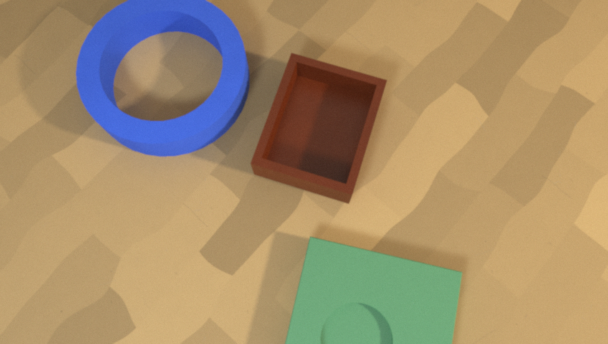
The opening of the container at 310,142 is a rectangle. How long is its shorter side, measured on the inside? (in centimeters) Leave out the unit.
5.2
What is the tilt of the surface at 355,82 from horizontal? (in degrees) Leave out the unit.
89
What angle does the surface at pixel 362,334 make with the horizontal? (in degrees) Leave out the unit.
0
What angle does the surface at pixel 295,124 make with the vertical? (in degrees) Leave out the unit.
90
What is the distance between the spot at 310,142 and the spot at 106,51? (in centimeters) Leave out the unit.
14.1
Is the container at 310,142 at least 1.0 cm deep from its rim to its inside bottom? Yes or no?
yes
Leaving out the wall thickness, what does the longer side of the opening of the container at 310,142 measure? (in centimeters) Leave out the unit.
6.6
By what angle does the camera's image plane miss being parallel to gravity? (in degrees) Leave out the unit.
73
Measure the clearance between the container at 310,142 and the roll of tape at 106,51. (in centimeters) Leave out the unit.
2.2
